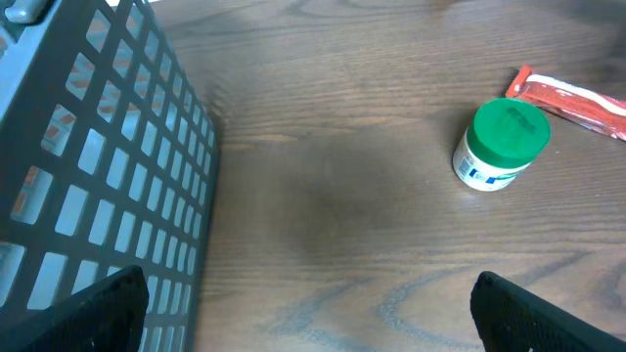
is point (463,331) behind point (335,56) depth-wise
No
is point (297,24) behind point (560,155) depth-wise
Yes
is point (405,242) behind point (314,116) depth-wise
No
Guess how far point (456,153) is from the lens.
14.0 in
